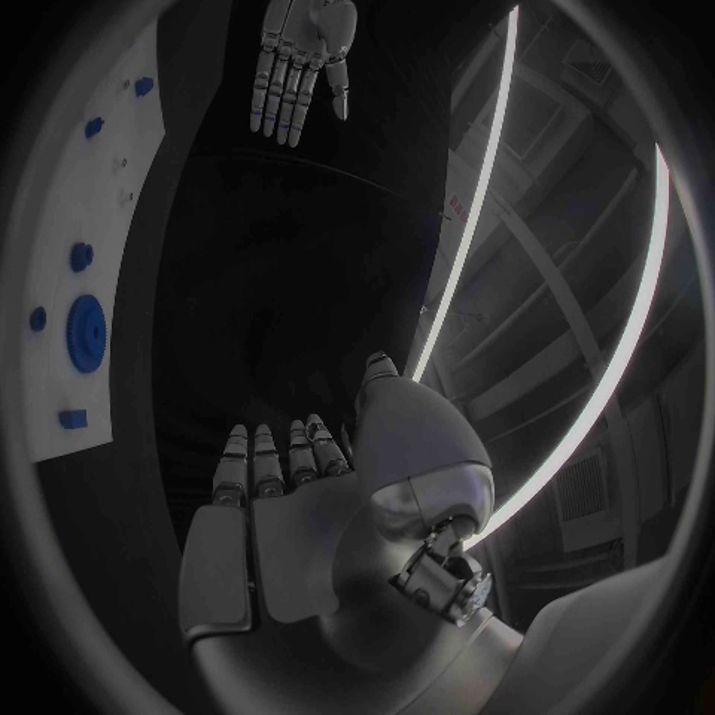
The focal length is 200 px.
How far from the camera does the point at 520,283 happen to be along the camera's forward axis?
1.519m

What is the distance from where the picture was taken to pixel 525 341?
156.1 centimetres

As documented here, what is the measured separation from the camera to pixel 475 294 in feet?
6.277
